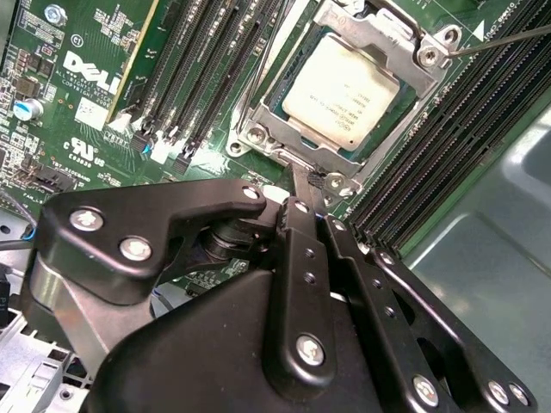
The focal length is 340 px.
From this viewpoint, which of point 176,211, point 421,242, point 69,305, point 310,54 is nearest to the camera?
point 69,305

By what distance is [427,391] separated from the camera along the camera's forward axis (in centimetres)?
6.5

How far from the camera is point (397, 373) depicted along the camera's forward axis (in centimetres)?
6.7

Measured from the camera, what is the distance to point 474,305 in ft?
0.499

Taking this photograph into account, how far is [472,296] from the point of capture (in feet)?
0.509

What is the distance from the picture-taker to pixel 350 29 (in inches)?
5.58

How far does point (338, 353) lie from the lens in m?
0.074

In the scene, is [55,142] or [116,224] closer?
[116,224]

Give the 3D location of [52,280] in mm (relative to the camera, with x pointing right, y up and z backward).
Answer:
(-44, -15, -68)

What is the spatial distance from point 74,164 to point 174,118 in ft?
0.197

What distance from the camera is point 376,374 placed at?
0.235 feet

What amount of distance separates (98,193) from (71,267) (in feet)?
0.064

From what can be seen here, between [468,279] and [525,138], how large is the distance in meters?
0.078

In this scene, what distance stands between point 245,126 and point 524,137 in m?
0.141

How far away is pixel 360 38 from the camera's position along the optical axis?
14.3 centimetres

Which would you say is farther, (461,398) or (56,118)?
(56,118)

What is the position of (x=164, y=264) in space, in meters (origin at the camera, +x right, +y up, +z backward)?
(-0.023, -0.013, -0.072)

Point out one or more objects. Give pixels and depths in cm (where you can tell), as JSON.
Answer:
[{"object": "thin lever rod", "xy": [523, 35]}, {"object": "cpu cover", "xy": [383, 39], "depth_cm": 14.4}]
